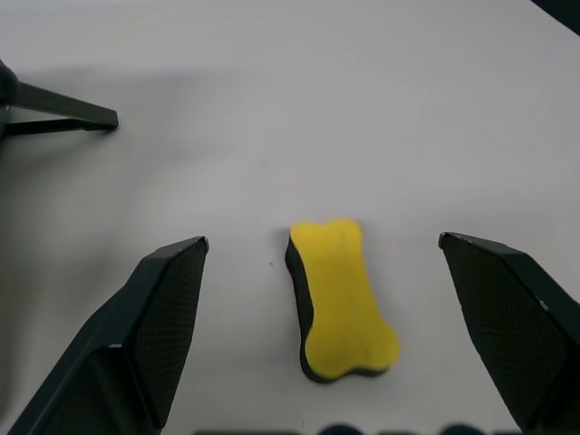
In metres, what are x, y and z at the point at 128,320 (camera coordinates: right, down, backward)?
(-0.027, 0.018, -0.062)

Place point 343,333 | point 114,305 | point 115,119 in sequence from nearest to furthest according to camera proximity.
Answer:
point 114,305, point 343,333, point 115,119

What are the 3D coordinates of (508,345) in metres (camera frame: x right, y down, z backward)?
(0.047, 0.027, -0.074)

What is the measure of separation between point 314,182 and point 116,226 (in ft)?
0.368

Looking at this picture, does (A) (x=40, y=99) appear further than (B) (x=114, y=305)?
Yes

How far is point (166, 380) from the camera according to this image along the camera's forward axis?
0.237ft

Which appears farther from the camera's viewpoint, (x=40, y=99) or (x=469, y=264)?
(x=40, y=99)

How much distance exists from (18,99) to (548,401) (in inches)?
8.38

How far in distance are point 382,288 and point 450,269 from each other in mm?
76

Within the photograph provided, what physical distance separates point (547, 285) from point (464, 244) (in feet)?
0.080

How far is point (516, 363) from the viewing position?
7.2 cm

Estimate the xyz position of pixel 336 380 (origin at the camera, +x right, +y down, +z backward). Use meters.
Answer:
(0.022, 0.069, -0.151)

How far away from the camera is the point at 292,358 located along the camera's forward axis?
0.158 m

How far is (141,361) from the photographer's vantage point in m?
0.063

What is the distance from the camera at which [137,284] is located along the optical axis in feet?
0.229

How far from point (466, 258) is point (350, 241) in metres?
0.082

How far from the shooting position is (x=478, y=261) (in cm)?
8.3

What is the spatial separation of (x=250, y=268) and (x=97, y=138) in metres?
0.135

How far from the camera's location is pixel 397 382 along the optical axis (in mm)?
150

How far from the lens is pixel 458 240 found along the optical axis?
95 millimetres

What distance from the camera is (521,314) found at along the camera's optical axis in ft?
0.229

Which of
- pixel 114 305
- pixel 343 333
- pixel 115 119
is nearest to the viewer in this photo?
pixel 114 305

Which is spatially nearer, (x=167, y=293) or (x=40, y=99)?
(x=167, y=293)
